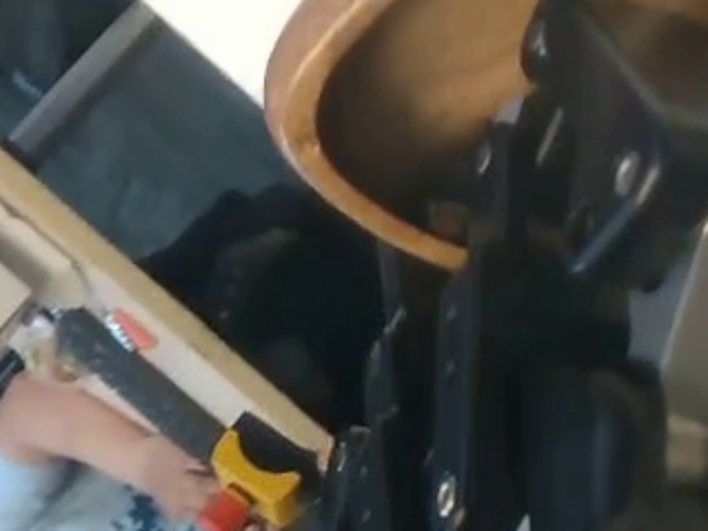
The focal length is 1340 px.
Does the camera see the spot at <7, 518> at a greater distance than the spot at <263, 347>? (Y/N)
Y
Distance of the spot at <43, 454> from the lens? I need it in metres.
1.60
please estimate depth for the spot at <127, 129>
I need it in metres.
2.68
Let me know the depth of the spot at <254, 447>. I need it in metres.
1.14
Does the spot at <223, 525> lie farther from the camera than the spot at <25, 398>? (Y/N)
N
